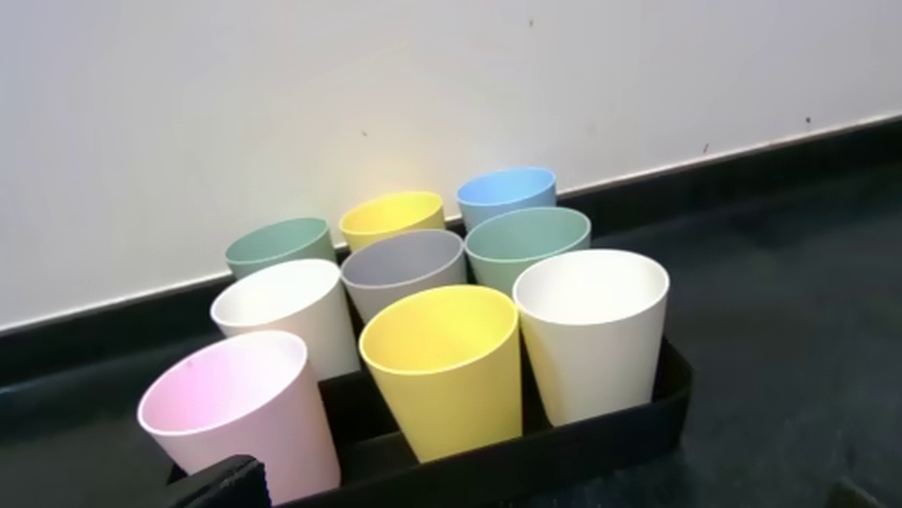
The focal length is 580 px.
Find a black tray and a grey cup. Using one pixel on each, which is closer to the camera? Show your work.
Black tray: at (396, 492), depth ~ 27.2 cm
Grey cup: at (412, 262), depth ~ 38.4 cm
Depths: 27.2 < 38.4
Answer: black tray
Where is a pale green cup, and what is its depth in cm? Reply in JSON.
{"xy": [519, 238], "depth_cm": 38.6}
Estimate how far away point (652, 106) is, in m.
0.48
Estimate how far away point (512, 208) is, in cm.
41.1
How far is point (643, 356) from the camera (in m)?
0.27
